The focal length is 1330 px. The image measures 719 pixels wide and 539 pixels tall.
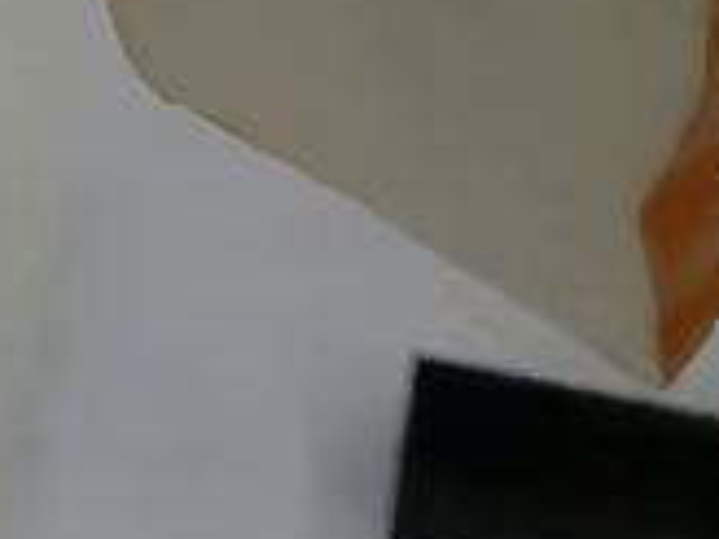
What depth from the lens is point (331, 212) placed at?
15.42 inches

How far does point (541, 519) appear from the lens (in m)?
0.298

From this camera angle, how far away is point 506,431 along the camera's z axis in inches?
11.90

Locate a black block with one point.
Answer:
(664, 501)

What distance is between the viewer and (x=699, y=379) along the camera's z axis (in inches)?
13.94

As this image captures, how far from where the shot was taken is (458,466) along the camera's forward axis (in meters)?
0.298

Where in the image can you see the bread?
[444, 41]

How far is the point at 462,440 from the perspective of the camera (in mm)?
301
